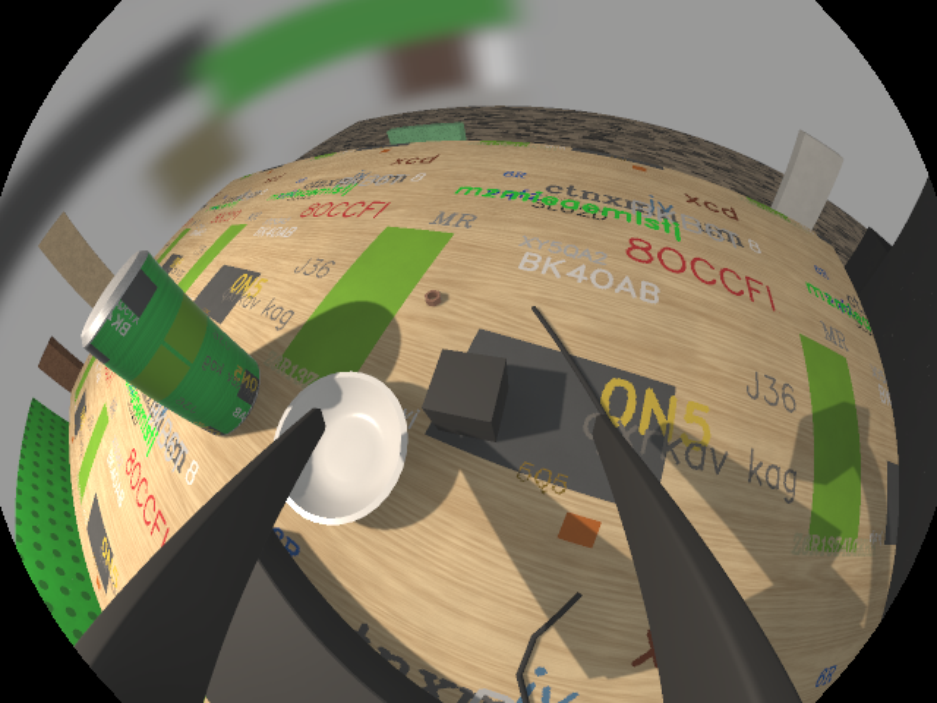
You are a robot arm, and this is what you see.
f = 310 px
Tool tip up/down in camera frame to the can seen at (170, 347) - Up.
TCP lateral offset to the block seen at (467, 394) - Right by 4 millimetres.
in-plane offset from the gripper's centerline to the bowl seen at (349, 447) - Left by 57 millimetres; down by 38 millimetres.
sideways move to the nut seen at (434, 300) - Left by 21 millimetres.
